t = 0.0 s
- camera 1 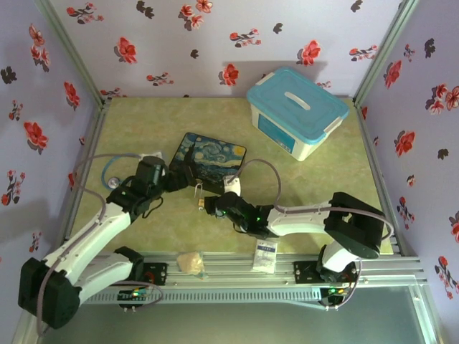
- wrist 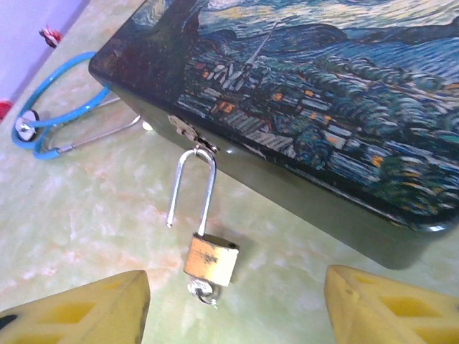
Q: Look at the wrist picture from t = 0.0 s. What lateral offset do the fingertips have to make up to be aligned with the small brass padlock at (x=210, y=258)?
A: 1.5 cm to the left
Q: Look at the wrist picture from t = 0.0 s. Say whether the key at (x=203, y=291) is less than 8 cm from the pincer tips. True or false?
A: false
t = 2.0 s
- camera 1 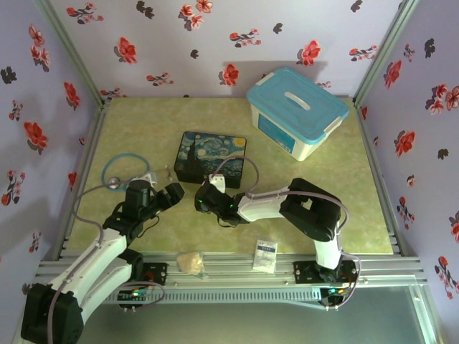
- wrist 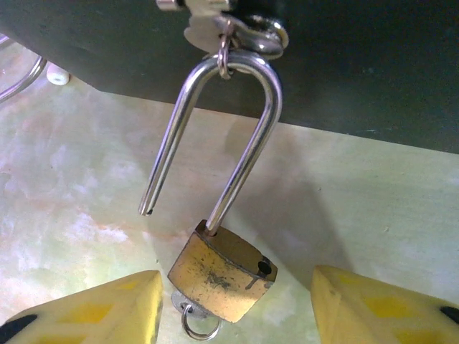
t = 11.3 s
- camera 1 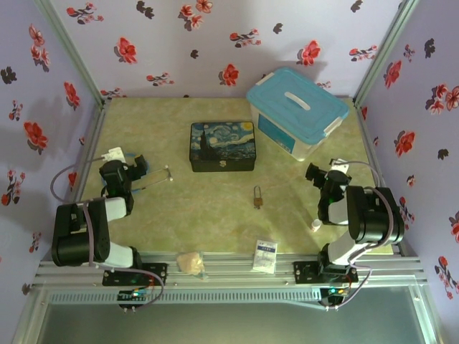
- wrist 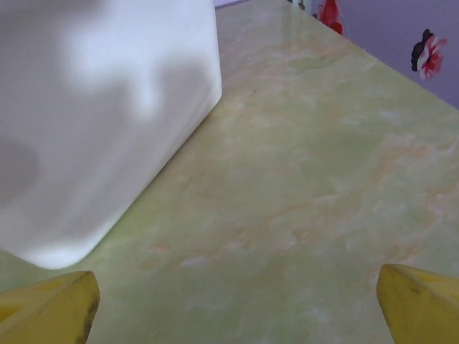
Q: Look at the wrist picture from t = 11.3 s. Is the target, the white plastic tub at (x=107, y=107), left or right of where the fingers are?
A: left
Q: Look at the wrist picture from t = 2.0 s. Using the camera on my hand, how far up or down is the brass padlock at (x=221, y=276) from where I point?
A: 0.9 cm up
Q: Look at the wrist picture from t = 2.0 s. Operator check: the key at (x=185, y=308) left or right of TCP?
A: left
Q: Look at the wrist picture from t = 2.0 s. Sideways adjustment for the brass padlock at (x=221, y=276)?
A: 0.5 cm to the left
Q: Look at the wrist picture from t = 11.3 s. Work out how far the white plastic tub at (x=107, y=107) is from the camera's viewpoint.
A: 13.4 cm
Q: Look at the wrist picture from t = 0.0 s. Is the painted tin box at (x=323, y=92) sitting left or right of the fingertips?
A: right
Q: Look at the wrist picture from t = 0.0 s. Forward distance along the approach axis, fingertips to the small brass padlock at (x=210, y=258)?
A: 6.4 cm
